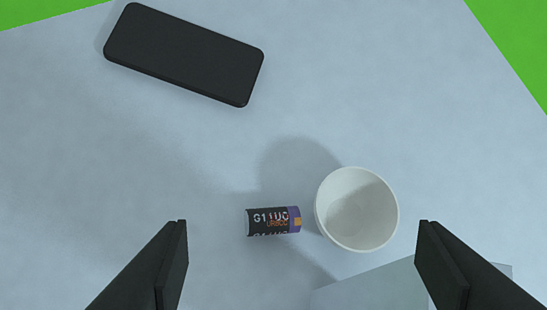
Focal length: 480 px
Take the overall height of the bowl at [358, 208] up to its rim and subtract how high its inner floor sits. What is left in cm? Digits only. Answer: 3.6
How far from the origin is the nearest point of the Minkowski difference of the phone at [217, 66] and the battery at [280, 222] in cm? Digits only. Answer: 11.3
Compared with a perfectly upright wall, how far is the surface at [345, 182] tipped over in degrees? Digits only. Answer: 36
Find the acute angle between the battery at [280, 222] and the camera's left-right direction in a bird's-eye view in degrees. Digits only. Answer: 7
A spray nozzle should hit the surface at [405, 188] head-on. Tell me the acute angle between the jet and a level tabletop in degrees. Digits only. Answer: 90
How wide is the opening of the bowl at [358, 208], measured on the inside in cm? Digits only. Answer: 7.9
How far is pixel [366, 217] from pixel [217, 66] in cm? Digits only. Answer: 22.2
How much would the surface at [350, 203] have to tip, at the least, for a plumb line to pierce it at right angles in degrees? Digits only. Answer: 1
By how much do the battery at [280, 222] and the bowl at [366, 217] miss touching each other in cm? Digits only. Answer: 1.3
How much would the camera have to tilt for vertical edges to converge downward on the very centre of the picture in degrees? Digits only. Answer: 25
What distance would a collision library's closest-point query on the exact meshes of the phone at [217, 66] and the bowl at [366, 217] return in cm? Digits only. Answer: 11.7
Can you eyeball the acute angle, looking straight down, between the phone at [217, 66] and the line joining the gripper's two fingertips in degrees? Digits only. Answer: 17
